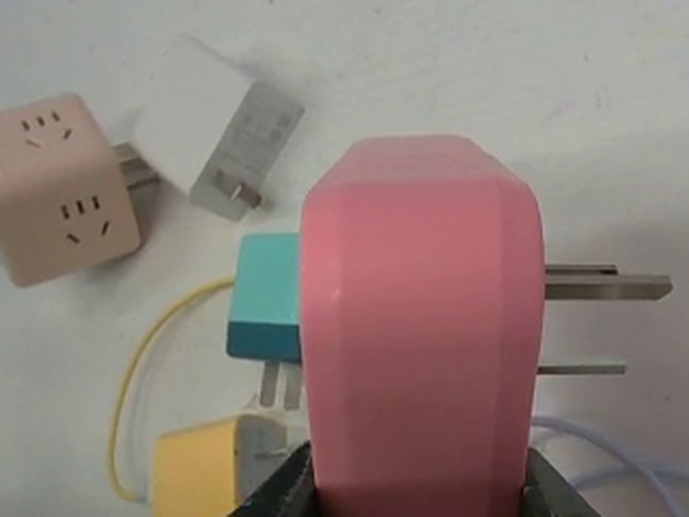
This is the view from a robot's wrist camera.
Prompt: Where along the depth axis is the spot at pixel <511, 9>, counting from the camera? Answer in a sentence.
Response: It's about 30 cm away.

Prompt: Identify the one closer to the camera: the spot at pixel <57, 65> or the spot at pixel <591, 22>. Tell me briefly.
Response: the spot at pixel <591, 22>

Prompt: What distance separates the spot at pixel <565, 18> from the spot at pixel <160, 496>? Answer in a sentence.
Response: They're about 21 cm apart.

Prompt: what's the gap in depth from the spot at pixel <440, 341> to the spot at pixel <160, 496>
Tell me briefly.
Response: Something like 20 cm.

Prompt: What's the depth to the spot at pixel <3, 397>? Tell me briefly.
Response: Around 44 cm.

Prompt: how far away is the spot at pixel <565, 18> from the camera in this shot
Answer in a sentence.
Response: I'd say 28 cm.

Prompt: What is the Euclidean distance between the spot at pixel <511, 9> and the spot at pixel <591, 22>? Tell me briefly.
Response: approx 3 cm

